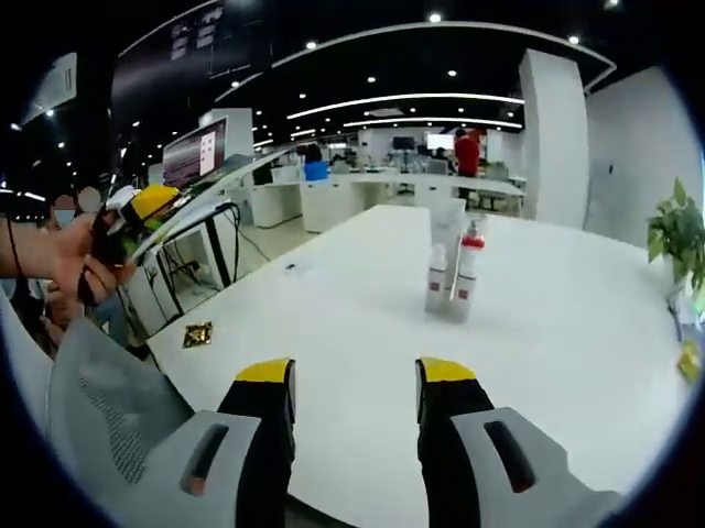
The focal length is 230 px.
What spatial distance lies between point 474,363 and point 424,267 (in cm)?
29.3

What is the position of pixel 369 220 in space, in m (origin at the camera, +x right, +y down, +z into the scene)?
(0.060, -0.158, 0.928)

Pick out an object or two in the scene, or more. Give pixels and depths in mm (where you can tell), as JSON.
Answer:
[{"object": "white table", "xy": [364, 330], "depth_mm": 349}, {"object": "small gold sachet", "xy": [198, 333], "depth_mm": 337}, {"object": "potted plant", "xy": [678, 237]}]

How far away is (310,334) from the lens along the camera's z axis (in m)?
0.346

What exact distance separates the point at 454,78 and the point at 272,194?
3.956 meters

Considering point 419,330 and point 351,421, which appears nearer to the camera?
point 351,421

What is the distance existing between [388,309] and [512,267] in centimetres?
35.8

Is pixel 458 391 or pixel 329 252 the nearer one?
pixel 458 391

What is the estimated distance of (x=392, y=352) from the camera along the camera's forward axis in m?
0.300

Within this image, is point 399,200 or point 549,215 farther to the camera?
point 399,200

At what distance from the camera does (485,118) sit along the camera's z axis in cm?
438.1

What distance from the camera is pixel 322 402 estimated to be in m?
0.232

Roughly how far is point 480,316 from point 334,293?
277mm

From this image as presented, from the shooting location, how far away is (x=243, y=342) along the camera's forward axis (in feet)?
1.073

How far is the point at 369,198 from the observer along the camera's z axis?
10.386 feet

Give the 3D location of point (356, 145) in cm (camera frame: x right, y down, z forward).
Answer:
(4.3, -279.0, 522.3)

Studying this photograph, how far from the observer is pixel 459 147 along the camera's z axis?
3406 millimetres

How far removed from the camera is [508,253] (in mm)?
564
